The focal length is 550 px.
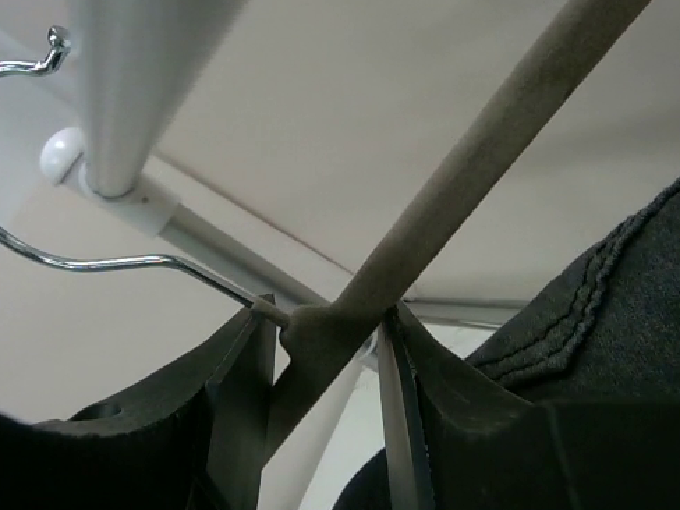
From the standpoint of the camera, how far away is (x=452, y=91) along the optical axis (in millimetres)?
387

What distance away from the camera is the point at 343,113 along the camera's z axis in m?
0.485

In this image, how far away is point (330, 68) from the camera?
1.422ft

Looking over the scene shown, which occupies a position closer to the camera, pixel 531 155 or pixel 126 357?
pixel 531 155

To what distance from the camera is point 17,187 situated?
2.494ft

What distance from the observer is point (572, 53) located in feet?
0.350

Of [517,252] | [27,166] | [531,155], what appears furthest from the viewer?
[27,166]

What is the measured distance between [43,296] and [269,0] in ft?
1.782

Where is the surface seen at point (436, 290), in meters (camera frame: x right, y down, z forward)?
(0.142, 0.052, 0.808)

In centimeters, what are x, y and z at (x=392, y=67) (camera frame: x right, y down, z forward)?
(3.8, -13.6, 39.5)

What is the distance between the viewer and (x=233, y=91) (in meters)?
0.547

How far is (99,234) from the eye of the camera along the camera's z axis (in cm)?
77.0

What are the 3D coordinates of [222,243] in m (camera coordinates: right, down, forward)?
(-0.063, -0.006, 0.296)

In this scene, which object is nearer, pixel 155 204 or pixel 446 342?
pixel 155 204

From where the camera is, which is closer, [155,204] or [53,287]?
[155,204]

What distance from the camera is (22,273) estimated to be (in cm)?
73.1

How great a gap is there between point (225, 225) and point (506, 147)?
2.513 feet

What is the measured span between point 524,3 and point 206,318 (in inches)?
25.74

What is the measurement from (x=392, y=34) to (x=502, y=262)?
329 mm

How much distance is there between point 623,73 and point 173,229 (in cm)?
26.1

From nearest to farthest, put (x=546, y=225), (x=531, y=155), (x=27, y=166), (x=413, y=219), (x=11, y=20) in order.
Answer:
(x=413, y=219) < (x=531, y=155) < (x=546, y=225) < (x=11, y=20) < (x=27, y=166)

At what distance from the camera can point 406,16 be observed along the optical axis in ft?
1.123

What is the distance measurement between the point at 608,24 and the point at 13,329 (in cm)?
79.6
